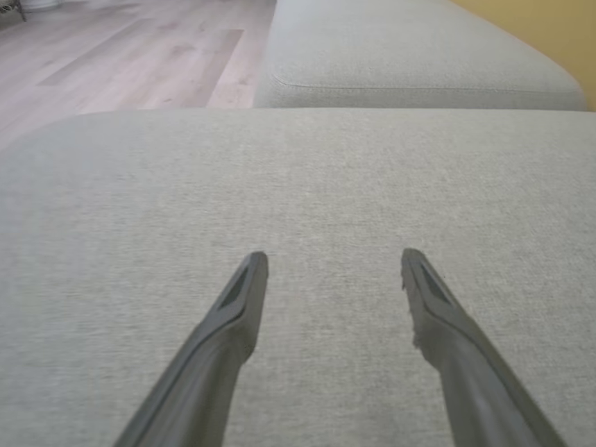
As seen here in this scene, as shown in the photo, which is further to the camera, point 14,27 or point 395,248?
point 14,27

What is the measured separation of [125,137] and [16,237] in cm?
12.7

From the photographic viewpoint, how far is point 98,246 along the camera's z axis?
0.200 metres

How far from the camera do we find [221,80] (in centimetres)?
146.4

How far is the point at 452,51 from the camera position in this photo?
21.22 inches

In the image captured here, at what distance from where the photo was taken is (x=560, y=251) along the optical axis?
0.562ft

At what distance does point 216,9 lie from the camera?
101.84 inches

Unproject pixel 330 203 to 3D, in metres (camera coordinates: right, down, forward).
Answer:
(0.021, -0.012, 0.213)

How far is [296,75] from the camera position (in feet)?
1.706

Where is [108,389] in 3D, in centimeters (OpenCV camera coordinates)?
(-7.5, 6.6, 13.9)

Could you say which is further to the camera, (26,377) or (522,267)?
(522,267)

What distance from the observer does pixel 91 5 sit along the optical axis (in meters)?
2.721

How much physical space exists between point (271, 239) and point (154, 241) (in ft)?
0.217

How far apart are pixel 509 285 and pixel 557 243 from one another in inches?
1.92

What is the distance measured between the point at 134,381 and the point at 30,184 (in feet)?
0.647

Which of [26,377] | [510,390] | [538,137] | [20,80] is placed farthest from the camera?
[20,80]

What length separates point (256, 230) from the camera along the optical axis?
0.653ft

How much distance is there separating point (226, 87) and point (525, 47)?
42.91 inches

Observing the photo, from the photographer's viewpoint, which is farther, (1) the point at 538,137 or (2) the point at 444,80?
(2) the point at 444,80

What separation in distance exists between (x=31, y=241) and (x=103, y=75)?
1598 millimetres

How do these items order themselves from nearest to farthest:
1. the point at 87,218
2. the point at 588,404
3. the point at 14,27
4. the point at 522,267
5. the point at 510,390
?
the point at 510,390 < the point at 588,404 < the point at 522,267 < the point at 87,218 < the point at 14,27

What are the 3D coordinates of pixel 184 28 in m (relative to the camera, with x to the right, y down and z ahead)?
(-0.677, -1.175, 2.123)

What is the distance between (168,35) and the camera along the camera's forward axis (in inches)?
79.38
